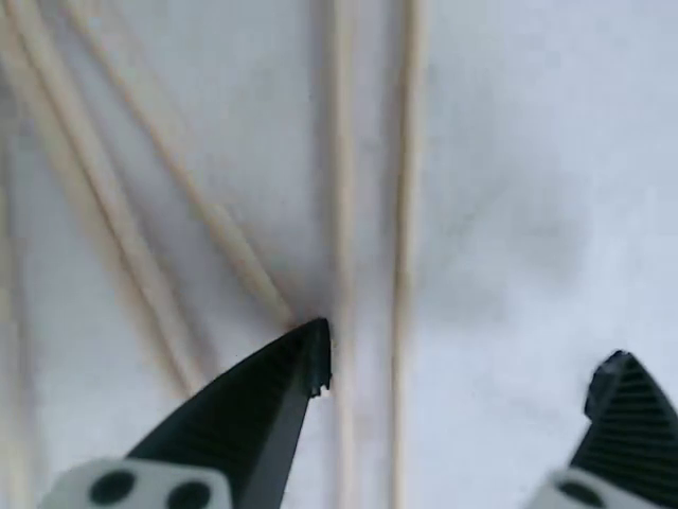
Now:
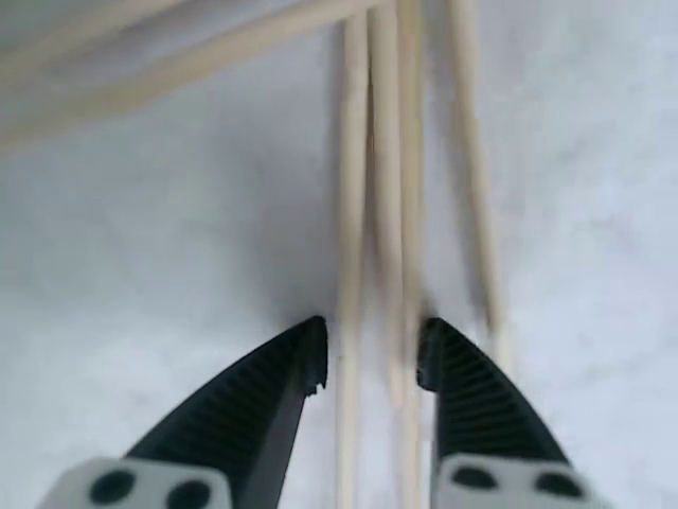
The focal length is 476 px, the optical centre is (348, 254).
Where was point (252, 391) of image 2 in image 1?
on the gripper
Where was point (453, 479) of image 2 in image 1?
on the gripper
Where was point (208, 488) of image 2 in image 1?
on the gripper
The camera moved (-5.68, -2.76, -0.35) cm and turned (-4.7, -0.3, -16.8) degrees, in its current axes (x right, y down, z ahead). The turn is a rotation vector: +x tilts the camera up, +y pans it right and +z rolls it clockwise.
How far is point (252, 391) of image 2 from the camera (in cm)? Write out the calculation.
Same point in image 1: it moves with the camera, so can't triangulate
Depth ≈ 10.2 cm
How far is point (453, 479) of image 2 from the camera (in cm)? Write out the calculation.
Same point in image 1: it moves with the camera, so can't triangulate
Depth ≈ 7.5 cm
